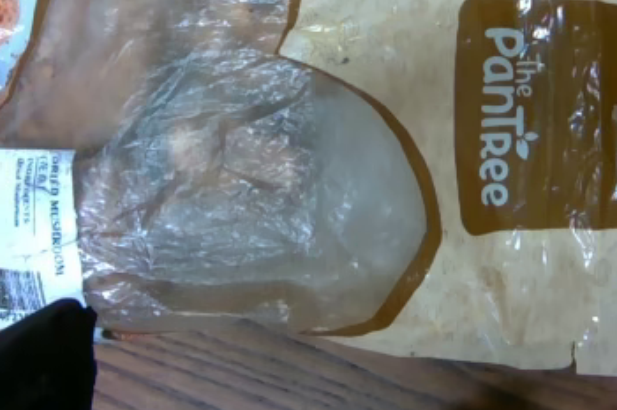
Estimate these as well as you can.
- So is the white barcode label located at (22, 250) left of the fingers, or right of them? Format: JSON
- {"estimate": "left"}
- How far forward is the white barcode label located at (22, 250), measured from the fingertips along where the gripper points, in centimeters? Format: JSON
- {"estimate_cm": 5.0}
